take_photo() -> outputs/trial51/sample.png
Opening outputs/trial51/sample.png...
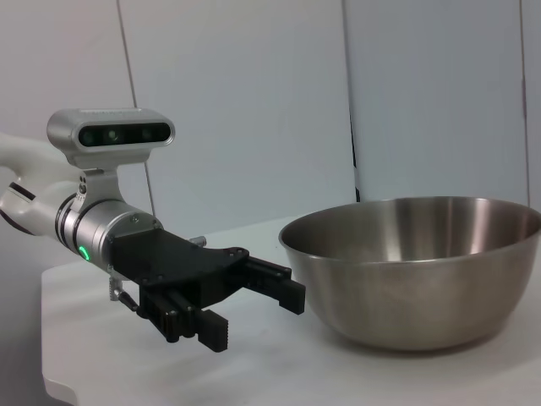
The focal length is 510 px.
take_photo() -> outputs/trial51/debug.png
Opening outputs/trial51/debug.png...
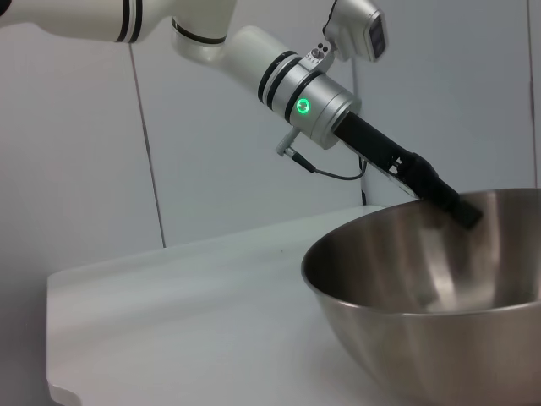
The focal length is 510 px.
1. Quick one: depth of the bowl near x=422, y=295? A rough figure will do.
Looks like 45 cm.
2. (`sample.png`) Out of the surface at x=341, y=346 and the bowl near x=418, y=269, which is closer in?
The bowl near x=418, y=269, it seems.
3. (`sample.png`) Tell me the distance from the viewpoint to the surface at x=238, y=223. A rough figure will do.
It's 93 cm away.
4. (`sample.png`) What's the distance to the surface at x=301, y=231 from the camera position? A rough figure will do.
50 cm, roughly.
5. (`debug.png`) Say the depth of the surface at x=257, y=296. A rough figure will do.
It's about 59 cm away.
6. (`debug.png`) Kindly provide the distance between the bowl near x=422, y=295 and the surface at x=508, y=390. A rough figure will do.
It's about 16 cm.
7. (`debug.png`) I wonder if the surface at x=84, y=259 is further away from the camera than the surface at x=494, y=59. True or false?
true
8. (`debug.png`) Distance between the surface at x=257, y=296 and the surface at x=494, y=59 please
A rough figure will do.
roughly 44 cm
